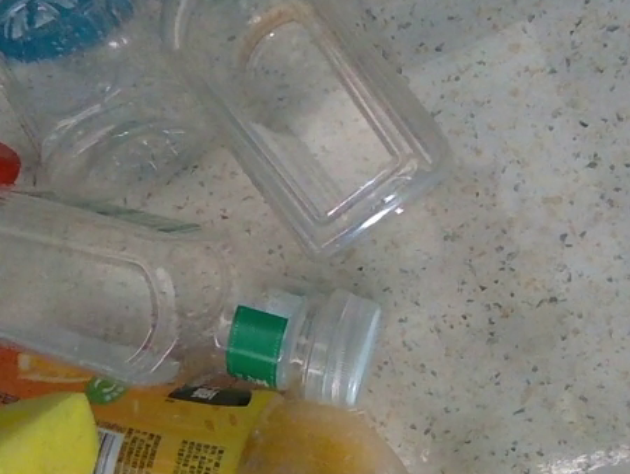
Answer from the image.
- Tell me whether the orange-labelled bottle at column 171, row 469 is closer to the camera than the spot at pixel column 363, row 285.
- yes
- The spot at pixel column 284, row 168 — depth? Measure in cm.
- about 17.3 centimetres
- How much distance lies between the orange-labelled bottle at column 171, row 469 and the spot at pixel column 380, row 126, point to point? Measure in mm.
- about 131 millimetres
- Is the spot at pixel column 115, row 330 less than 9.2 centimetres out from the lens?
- no
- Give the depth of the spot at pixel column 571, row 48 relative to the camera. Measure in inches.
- about 7.8 inches
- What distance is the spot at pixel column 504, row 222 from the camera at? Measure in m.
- about 0.209 metres
